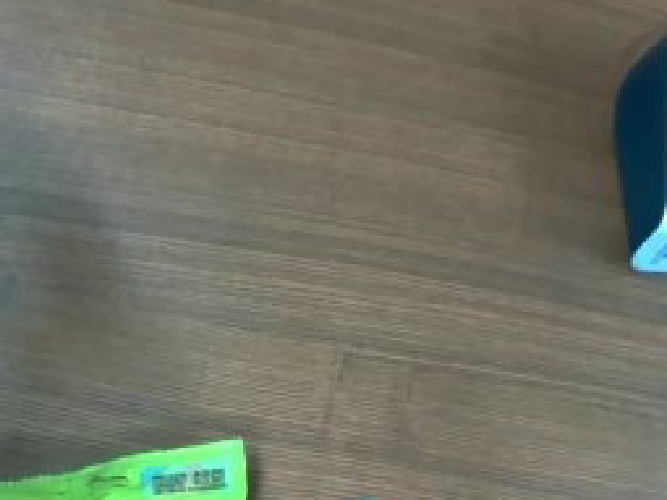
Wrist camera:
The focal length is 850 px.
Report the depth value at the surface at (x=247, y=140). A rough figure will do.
0.46 metres

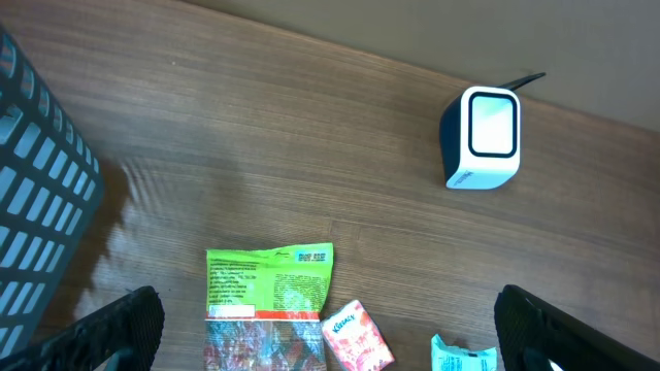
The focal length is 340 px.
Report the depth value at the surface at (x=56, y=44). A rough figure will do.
0.44 metres

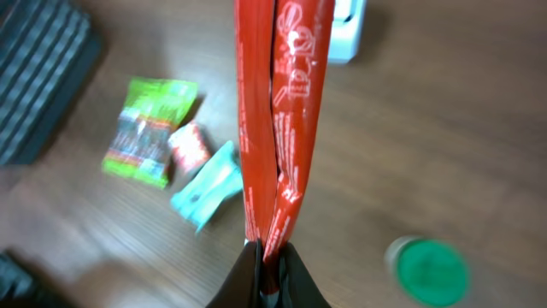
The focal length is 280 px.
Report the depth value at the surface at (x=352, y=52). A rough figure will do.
0.42 metres

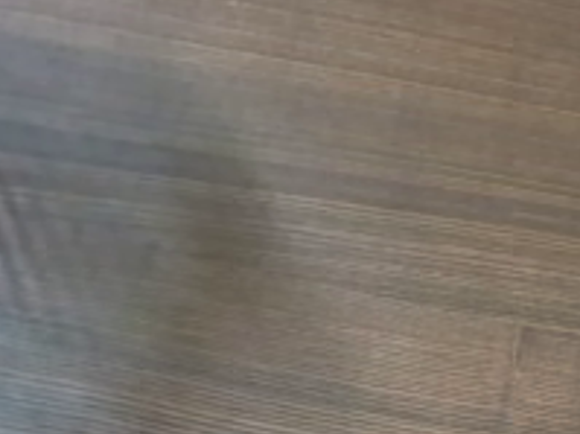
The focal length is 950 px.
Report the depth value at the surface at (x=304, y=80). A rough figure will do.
0.46 metres

